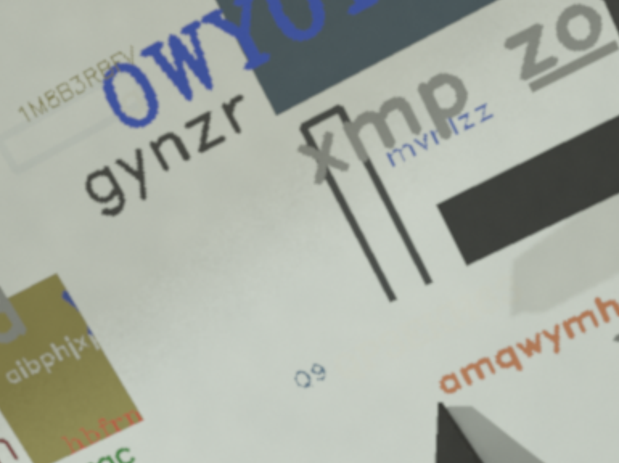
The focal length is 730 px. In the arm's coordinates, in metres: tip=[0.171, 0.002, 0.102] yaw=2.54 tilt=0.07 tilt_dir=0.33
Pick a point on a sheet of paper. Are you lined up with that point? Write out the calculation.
Sheet of paper: at (200, 163)
Where the gripper would land: (217, 358)
Gap right in the image ≈ -0.003 m
Gap up in the image ≈ 0.040 m
Image right, in the arm's axes = (cos(yaw), sin(yaw)) = (cos(2.54), sin(2.54)) = (-0.824, 0.566)
Image up, in the arm's axes = (-sin(yaw), cos(yaw)) = (-0.566, -0.824)
Move = gap right × image right + gap up × image up = -0.003 × (-0.824, 0.566) + 0.040 × (-0.566, -0.824) = (-0.020, -0.035) m
Goal = tip + move = (0.171, 0.002) + (-0.020, -0.035) = (0.151, -0.033) m
Distance to move = √((-0.020)² + (-0.035)²) = 0.040 m
Lined up (within 0.02 m)? 0.040 ≥ 0.02, so no
